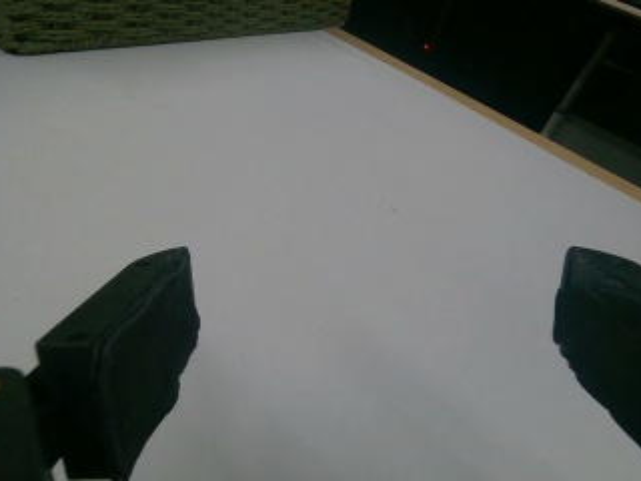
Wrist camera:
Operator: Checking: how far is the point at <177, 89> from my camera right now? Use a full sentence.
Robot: The distance between the lens and the point at <177, 89> is 317 mm.
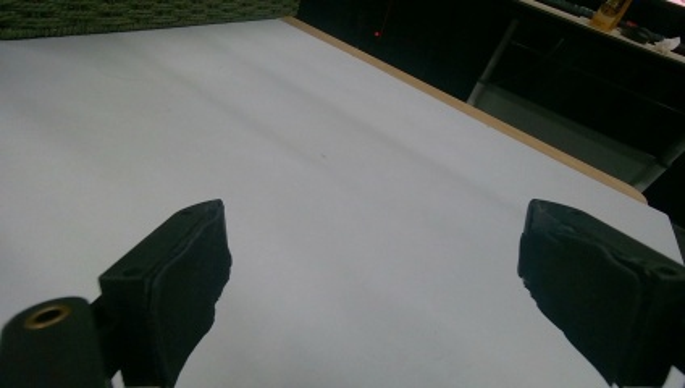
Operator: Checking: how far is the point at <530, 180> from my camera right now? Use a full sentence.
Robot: The distance between the lens and the point at <530, 180> is 340 mm.
